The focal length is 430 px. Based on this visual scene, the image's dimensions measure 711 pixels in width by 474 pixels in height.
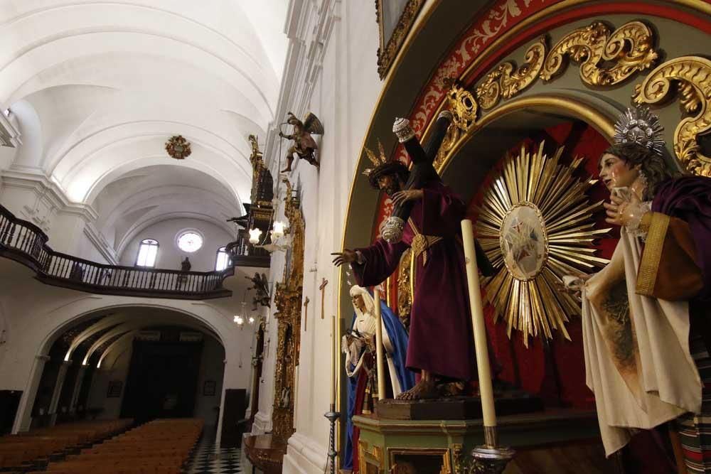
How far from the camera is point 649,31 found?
139 cm

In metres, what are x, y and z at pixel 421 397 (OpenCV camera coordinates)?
(0.23, 0.56, 1.50)

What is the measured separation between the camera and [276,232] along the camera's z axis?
6.40 m

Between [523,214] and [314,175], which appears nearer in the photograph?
[523,214]

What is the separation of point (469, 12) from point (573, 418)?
2.05 metres

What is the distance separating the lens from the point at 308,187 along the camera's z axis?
18.6 ft

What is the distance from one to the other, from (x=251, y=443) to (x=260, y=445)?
323 millimetres

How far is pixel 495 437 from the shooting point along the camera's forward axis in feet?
3.26

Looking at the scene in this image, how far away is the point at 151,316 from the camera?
53.6ft

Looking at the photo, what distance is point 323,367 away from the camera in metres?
3.73

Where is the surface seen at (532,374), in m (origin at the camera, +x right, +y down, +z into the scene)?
(0.87, 0.68, 2.12)

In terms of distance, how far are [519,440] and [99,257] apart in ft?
62.0

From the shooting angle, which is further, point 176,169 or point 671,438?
point 176,169

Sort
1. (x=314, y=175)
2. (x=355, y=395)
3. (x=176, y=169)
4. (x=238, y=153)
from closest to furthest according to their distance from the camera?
(x=355, y=395) → (x=314, y=175) → (x=238, y=153) → (x=176, y=169)

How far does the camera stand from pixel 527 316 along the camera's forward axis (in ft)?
6.79

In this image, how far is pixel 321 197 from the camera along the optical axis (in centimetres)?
476

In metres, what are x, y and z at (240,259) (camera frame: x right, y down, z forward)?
(-3.00, 0.59, 11.24)

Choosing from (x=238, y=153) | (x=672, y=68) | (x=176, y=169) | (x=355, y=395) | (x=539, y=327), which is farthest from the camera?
(x=176, y=169)

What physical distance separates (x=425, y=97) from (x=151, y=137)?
14347 millimetres

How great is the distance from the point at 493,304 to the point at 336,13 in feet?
12.4

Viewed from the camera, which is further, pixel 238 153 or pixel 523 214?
pixel 238 153

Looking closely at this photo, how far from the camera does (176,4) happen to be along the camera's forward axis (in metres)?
9.92

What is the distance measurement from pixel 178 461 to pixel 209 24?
30.0 feet
